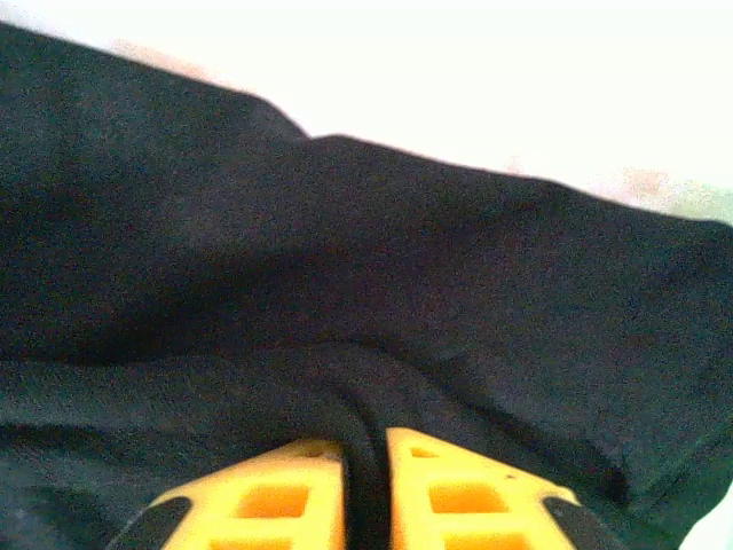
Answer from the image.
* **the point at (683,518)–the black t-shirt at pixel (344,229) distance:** 164 millimeters
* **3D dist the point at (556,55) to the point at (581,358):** 85 millimeters
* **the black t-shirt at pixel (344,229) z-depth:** 106 millimeters
